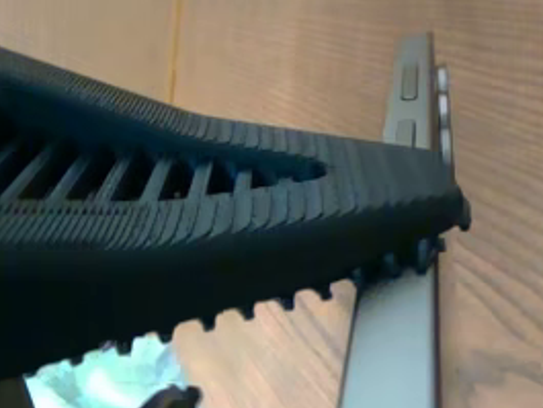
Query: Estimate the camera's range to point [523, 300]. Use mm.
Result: 238 mm
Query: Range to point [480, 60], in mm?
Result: 262 mm
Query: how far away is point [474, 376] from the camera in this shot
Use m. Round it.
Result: 0.26 m
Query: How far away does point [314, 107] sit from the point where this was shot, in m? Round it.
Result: 0.41 m
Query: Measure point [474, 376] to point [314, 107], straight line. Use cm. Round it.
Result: 21 cm
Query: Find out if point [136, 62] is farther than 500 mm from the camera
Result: Yes
